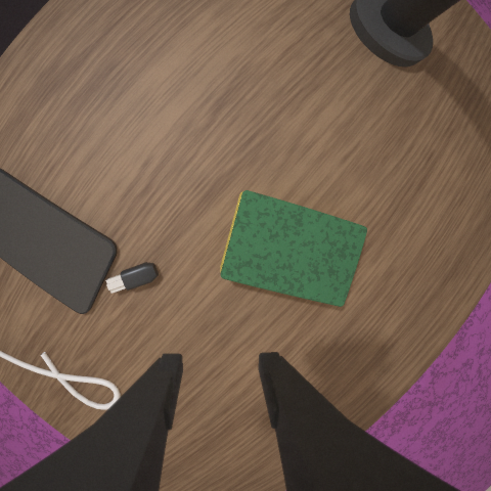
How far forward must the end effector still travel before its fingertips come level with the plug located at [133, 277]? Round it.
Approx. 13cm.

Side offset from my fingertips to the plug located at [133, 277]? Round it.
7cm left.

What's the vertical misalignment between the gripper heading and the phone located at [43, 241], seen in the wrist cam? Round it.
3cm up.

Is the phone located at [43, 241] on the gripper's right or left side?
Left.

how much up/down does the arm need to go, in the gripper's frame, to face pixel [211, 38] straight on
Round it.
20cm up.

